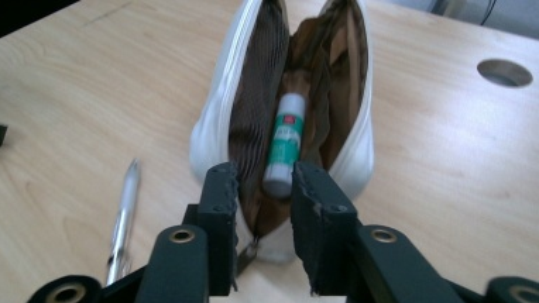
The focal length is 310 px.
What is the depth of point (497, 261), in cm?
20.6
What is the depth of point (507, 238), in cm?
21.5
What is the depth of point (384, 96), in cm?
30.9
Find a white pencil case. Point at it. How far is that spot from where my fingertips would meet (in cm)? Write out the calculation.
Where the fingertips would meet: at (263, 186), depth ≈ 11.2 cm
White pencil case: at (251, 75), depth ≈ 20.8 cm
Ahead = object depth − fingertip depth = 20.8 − 11.2 = 9.6 cm
Right of the fingertips ≈ 0.0 cm
Down from the fingertips ≈ -7.0 cm
Straight-line distance = √(ahead² + right² + down²) = √(9.6² + 0.0² + (-7.0)²) = 11.9 cm
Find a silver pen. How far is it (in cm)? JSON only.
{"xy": [117, 264], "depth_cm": 21.0}
